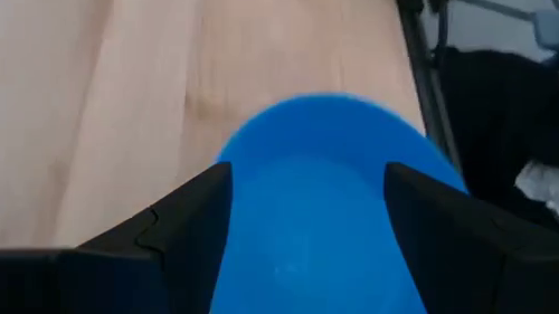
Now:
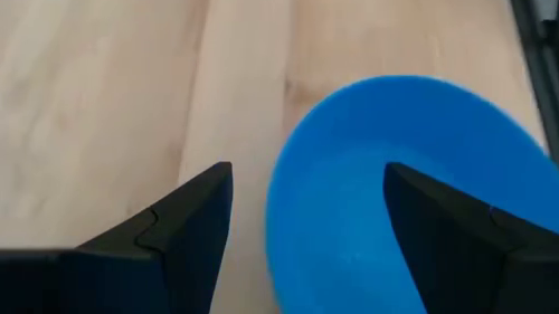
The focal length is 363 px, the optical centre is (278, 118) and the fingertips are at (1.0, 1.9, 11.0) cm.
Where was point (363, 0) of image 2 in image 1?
[269, 21]
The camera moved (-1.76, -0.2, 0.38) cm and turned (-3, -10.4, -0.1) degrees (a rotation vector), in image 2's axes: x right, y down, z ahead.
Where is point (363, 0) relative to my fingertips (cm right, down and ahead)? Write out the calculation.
Same point in image 1: (269, 21)
Lens distortion: small
Without the rotation = (269, 21) rotated by (3, 10.4, 0.1) degrees = (336, -1)
Shift in x = 336 - 363 = -27 px
Pixels from centre = 336 - 278 = 58 px
Depth = (focal length * move right - pixels from centre * move ahead) / shift = (363 * (-1.76) - 58 * 0.38) / (-27) = (-638.88 - 22.04) / (-27) = -660.92 / (-27) = 24.5 cm
Right of the camera = (x - centre x) * depth / focal length = (363 - 278) * 24.5 / 363 = 5.7 cm
Down from the camera = (y - centre y) * depth / focal length = (0 - 118) * 24.5 / 363 = -8.0 cm
Offset = (right, down, depth) - fingertips = (5.7, -8.0, 24.5) - (1.0, 1.9, 11.0) = (4.7, -9.9, 13.5) cm
Between the fingers? no
